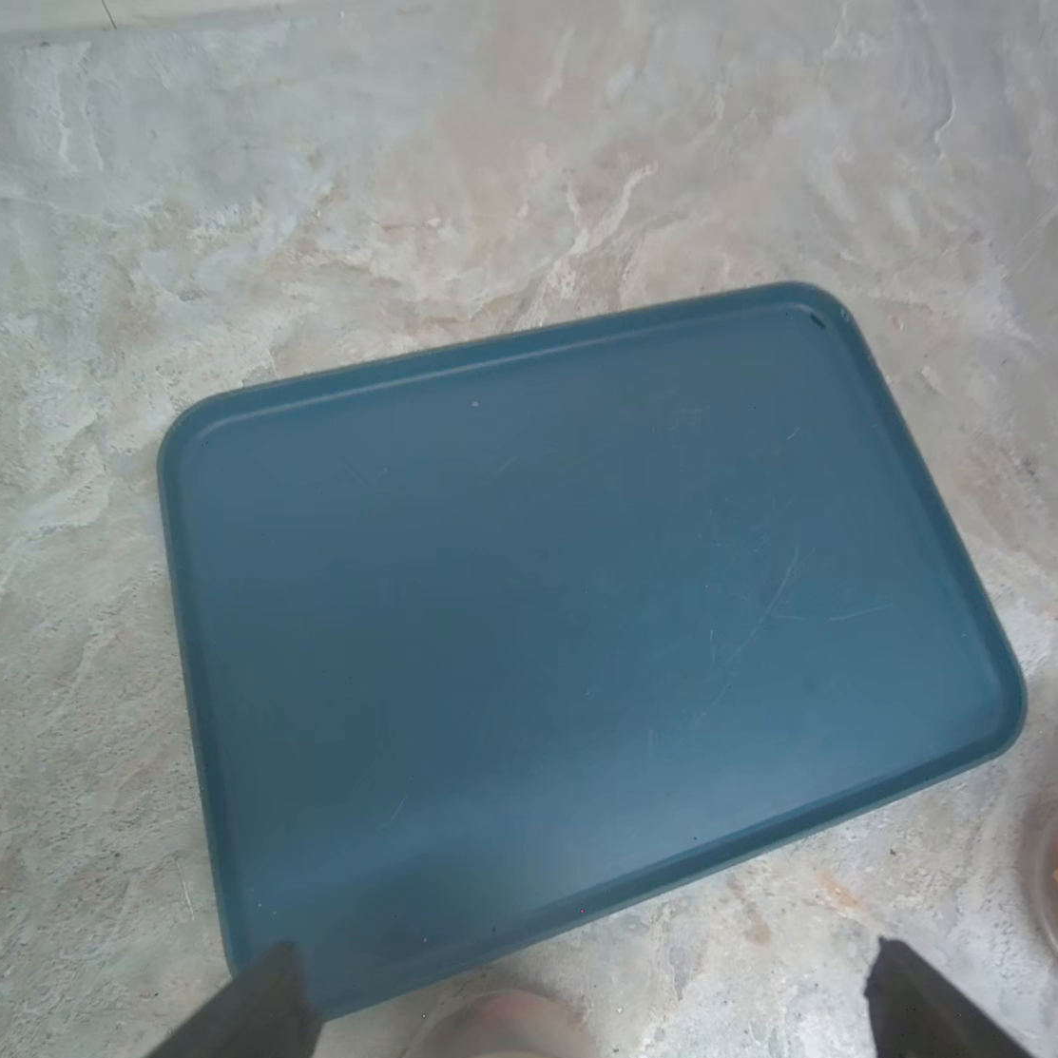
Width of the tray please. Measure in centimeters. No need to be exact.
27 centimeters

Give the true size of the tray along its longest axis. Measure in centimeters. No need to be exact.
38 centimeters

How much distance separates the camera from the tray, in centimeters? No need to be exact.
30 centimeters

